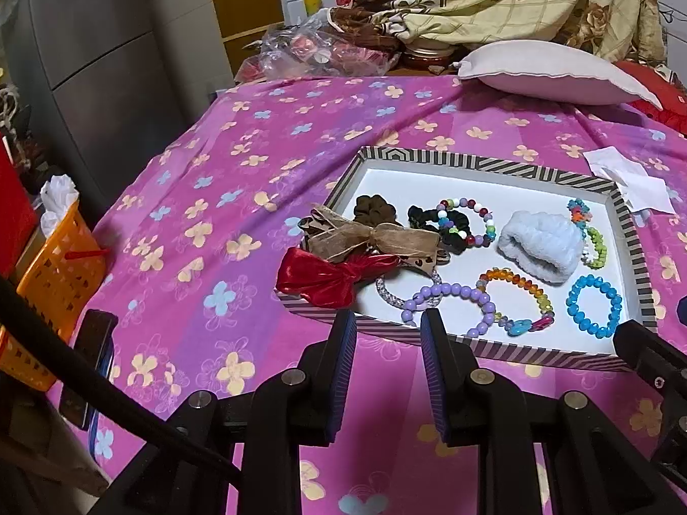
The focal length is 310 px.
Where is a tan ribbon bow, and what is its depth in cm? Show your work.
Location: (334, 237)
Opposite edges: (301, 227), (435, 260)
Size in the image = √((435 − 301)² + (260 − 227)²) = 138 px
Real size ≈ 12.4 cm
Distance = focal length × real size / size in the image = 310 × 12.4 / 138 = 27.9 cm
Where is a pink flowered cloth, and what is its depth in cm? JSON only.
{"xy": [205, 225], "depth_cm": 34.3}
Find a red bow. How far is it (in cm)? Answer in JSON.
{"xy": [323, 283], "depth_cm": 24.4}
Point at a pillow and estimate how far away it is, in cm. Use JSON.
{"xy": [534, 68], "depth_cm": 43.3}
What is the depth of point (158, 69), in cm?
89.6
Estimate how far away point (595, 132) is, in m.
0.428
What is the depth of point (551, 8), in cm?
59.5
